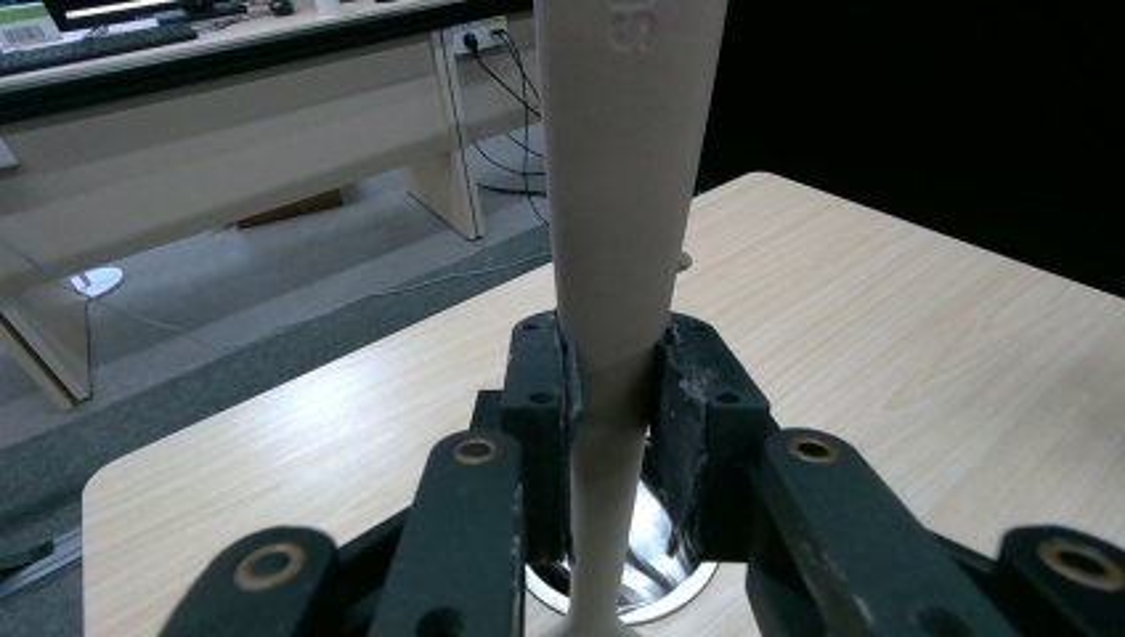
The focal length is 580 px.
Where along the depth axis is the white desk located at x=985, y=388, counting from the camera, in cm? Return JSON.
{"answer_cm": 45}

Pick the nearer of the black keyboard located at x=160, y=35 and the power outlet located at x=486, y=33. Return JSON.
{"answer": "black keyboard"}

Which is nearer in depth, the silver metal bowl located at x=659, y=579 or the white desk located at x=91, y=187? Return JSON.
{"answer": "silver metal bowl"}

